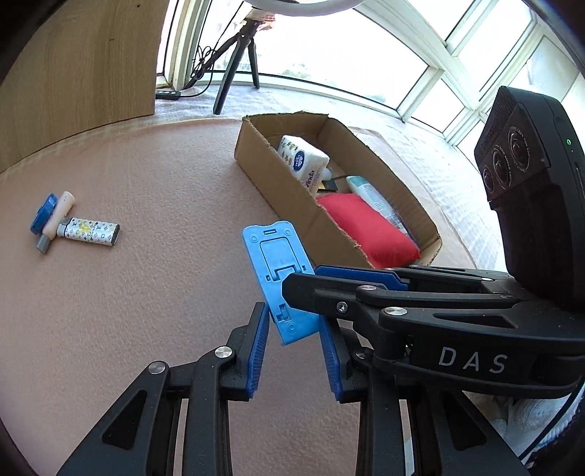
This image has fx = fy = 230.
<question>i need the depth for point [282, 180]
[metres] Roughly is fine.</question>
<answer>0.22</answer>
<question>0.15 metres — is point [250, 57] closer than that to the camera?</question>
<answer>Nope</answer>
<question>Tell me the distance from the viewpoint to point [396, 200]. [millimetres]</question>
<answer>304</answer>
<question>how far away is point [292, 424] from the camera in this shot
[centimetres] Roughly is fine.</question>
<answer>15</answer>
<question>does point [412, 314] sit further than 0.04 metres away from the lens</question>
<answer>Yep</answer>
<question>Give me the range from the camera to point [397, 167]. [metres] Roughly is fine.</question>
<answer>0.47</answer>
